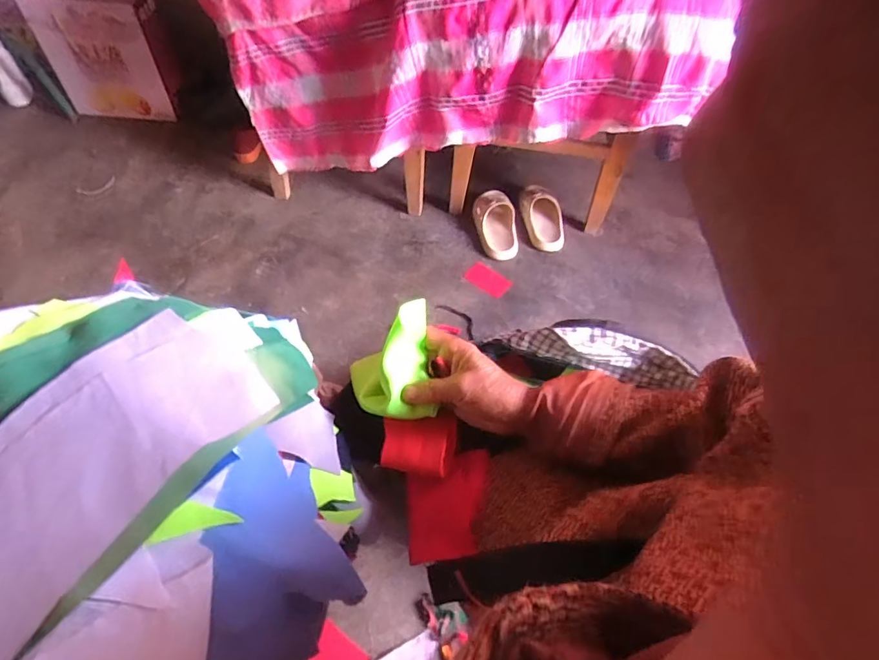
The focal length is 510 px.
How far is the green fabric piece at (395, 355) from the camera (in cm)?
46.1
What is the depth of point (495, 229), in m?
1.209
